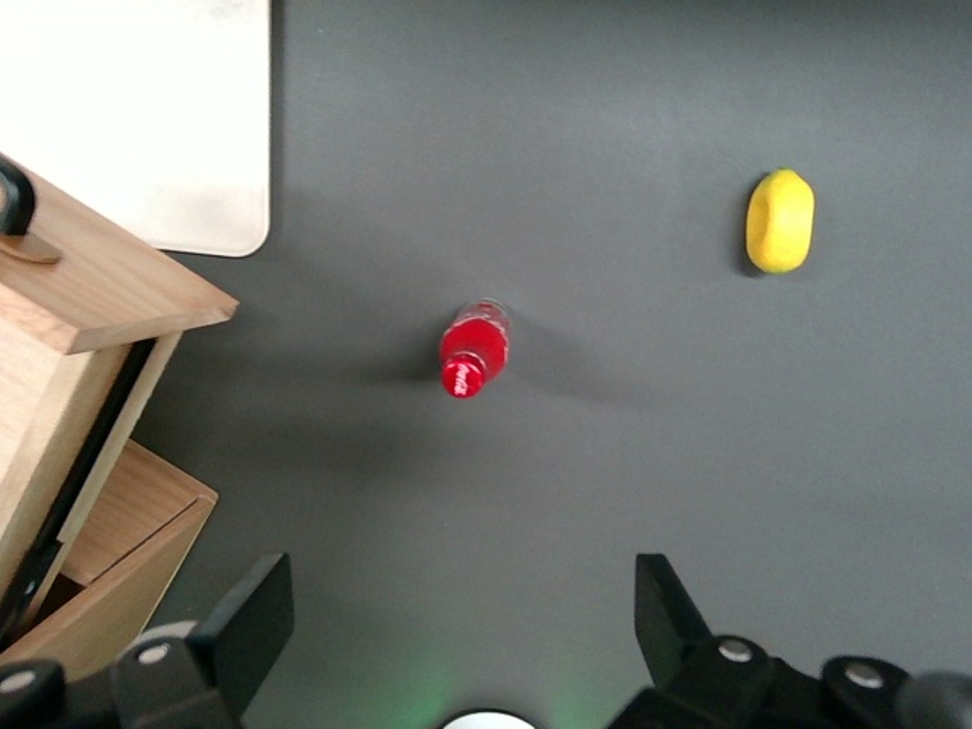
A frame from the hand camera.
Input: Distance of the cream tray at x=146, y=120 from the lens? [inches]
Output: ~21.0 inches
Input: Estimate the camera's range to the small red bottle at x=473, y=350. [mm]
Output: ~413 millimeters
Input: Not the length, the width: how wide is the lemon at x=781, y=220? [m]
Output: ~0.055 meters
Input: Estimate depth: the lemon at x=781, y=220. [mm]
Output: ~476 millimeters
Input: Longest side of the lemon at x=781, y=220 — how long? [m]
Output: ~0.089 meters
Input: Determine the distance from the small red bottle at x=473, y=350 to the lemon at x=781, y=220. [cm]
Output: ~28.0 centimeters
